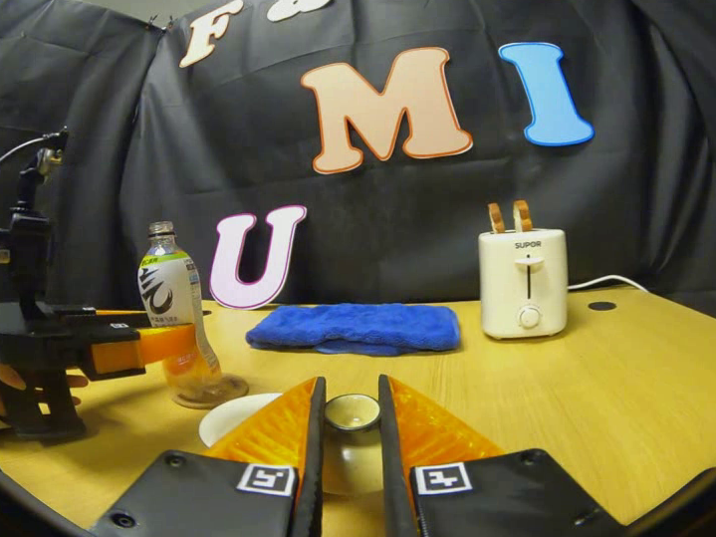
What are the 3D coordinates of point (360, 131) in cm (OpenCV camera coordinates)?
(0.8, -38.4, 72.3)

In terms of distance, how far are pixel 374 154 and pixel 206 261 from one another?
649mm

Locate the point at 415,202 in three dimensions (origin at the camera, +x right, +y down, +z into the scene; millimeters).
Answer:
(135, -172, 720)

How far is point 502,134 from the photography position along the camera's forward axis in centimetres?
61.0

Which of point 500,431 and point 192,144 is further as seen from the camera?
point 192,144

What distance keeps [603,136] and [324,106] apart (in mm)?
706

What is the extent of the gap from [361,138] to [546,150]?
44.5 centimetres

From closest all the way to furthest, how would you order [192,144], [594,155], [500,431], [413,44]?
[500,431] < [594,155] < [413,44] < [192,144]

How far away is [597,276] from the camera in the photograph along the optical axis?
1.896 ft

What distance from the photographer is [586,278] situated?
23.27 inches

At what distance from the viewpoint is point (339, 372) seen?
398mm

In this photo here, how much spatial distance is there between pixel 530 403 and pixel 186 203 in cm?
109.8

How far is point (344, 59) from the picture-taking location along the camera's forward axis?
689 millimetres

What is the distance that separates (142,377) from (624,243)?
948mm

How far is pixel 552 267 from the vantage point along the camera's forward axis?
37.9 cm

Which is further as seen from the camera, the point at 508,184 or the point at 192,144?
the point at 192,144

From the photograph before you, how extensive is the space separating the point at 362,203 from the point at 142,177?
0.923 m

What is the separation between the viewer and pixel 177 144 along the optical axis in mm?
943

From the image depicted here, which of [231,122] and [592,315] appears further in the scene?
[231,122]

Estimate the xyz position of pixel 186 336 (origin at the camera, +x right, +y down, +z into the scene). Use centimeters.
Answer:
(-16.3, 7.7, 26.9)

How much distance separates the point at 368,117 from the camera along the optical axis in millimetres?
708

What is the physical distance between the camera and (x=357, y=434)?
117 mm

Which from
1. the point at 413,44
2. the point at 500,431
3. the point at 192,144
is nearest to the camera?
the point at 500,431
